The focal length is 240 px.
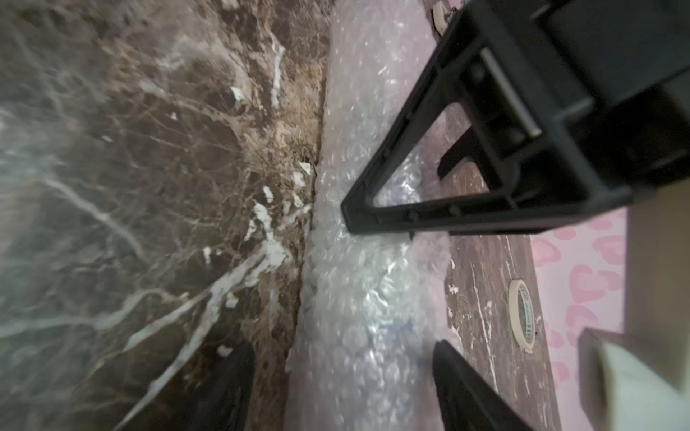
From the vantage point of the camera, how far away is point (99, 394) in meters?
0.08

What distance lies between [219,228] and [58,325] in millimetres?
54

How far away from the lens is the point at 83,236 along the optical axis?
8.0cm

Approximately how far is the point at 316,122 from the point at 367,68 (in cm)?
4.5

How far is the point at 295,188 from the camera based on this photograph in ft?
0.45

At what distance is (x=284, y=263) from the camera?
0.413 feet

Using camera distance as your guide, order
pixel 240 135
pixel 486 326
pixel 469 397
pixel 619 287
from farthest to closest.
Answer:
1. pixel 619 287
2. pixel 486 326
3. pixel 240 135
4. pixel 469 397

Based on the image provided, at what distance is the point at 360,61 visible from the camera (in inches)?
5.21

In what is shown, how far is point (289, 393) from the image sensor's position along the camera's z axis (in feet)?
0.36

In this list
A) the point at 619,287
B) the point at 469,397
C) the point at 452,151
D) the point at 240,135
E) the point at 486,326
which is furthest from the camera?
the point at 619,287

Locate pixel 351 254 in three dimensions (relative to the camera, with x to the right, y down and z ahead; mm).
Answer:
(4, 15, 103)

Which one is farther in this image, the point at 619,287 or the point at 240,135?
the point at 619,287

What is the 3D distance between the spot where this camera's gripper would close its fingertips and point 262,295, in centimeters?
4.6

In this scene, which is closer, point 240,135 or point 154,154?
point 154,154

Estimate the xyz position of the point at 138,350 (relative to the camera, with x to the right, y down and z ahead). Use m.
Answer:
(-0.071, 0.043, 0.084)

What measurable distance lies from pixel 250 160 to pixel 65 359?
0.09 metres

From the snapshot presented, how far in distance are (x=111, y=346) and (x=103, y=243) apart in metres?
0.03

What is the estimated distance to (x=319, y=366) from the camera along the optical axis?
0.317 ft

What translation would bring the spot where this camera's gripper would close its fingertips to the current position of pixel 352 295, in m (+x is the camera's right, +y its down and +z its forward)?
(0.003, -0.021, 0.003)

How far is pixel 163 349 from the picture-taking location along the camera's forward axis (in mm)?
88

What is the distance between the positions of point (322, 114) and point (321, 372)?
140 mm

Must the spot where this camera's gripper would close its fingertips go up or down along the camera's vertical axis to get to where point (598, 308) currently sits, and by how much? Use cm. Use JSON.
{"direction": "down", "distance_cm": 11.1}

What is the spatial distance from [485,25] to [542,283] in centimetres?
62.5

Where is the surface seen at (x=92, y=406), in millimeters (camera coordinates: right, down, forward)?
(-78, 55, 75)

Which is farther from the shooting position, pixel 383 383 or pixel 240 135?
pixel 240 135

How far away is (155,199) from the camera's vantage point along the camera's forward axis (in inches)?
3.70

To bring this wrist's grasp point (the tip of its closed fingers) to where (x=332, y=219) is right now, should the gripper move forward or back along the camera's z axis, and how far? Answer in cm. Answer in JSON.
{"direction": "forward", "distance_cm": 1.7}
